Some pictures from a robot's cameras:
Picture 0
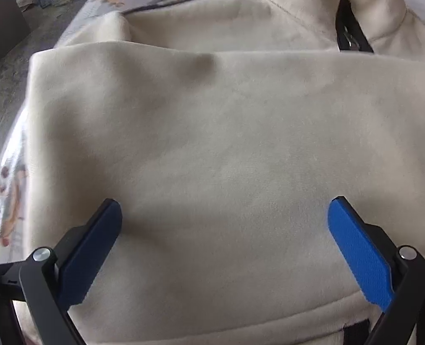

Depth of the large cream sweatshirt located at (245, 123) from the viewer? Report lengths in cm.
About 14.1 cm.
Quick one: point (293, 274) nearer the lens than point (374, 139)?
Yes.
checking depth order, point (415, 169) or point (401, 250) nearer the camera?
Point (401, 250).
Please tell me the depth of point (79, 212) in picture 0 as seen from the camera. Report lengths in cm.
About 11.1 cm.
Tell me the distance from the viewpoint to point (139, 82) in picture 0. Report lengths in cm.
About 14.1 cm.
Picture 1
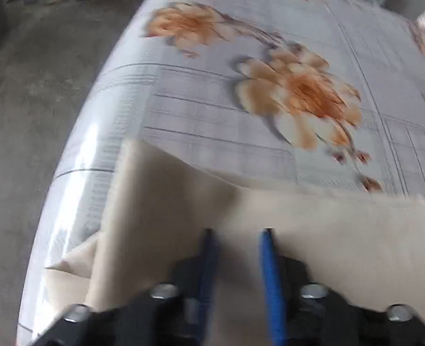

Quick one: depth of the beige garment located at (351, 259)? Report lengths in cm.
About 13.9 cm.
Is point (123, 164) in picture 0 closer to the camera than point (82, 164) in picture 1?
Yes.
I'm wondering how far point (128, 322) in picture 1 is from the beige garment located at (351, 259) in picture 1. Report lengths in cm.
About 12.4 cm.
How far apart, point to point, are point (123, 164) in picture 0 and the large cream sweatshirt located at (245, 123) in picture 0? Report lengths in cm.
About 6.9 cm.
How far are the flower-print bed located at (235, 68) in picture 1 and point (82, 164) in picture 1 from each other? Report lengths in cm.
About 14.1 cm.
